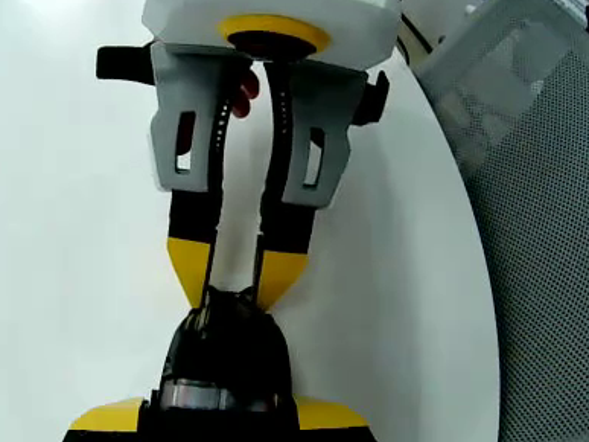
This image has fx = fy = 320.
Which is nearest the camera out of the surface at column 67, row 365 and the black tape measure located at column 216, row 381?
The black tape measure located at column 216, row 381
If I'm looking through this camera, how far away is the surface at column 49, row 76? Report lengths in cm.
25.1 cm
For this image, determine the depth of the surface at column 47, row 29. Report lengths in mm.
304 mm
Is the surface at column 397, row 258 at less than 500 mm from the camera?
Yep
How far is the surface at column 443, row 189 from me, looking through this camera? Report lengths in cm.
26.0 cm
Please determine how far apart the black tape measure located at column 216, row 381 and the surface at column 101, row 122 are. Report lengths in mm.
238 mm
